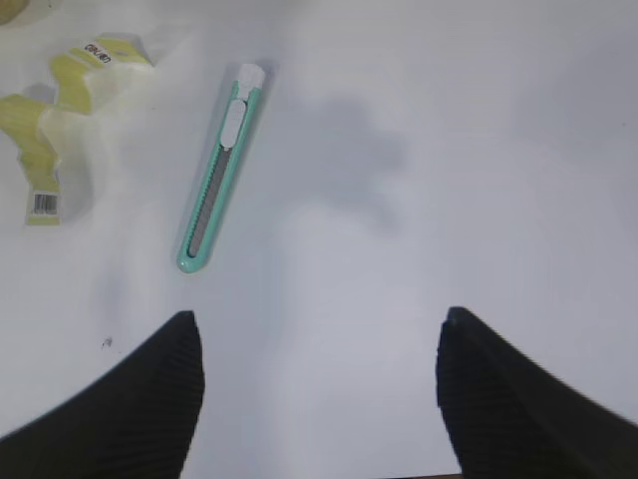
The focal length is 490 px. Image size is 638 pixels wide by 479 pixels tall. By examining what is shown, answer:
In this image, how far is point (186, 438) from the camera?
0.108 m

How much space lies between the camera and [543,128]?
285 millimetres

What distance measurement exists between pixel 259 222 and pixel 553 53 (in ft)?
0.643

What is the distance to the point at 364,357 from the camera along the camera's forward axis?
293mm

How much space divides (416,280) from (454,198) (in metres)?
0.054

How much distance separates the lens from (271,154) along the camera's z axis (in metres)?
0.291

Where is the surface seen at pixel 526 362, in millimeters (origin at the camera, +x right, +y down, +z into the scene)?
(38, 26, 91)

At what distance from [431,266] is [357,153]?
0.263 feet

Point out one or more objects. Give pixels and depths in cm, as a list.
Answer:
- teal knife [217, 176]: 28.5 cm

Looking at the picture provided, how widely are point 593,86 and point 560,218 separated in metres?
0.077

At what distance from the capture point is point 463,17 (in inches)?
11.19

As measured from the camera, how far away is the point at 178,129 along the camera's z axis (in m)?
0.293

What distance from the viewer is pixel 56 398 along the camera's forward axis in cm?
30.0

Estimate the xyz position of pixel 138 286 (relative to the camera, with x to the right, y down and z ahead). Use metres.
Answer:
(-0.111, 0.040, 0.297)

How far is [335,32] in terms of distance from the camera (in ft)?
0.943
